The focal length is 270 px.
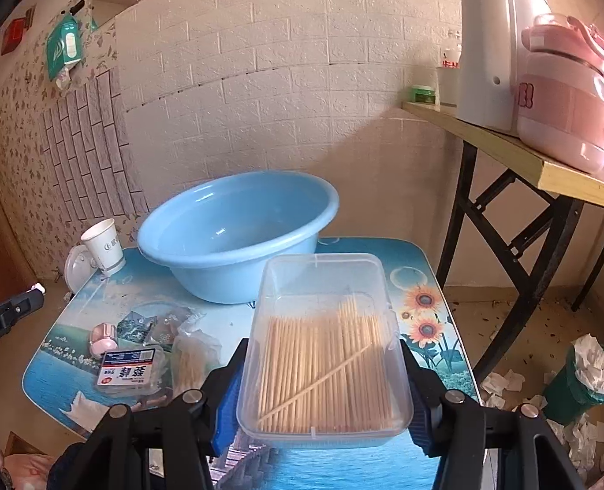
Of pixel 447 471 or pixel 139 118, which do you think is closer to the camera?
pixel 447 471

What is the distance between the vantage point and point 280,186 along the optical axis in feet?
1.371

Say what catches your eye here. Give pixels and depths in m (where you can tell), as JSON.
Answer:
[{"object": "wooden shelf table", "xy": [556, 164]}, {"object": "pink case", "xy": [102, 338], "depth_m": 0.235}, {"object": "green bin", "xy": [587, 385]}, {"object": "labelled box", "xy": [126, 369], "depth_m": 0.204}]

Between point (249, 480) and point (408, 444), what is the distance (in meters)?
0.126

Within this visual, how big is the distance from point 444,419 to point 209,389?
75mm

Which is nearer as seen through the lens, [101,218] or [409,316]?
[409,316]

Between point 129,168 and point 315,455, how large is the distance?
1.041 metres

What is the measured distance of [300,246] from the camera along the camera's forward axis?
0.280m

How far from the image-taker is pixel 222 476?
0.141 m

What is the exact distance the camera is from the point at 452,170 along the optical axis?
0.701 m

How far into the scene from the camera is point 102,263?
38.3cm

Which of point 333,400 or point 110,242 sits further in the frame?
point 110,242

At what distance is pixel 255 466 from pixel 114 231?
0.431m

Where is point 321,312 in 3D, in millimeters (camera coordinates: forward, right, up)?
(125, 9, -32)

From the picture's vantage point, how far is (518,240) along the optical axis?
1.268ft

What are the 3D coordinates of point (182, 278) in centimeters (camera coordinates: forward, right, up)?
(28.5, -13.6, -3.5)

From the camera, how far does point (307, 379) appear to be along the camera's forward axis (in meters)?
0.093

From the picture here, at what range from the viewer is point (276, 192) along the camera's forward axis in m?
0.421
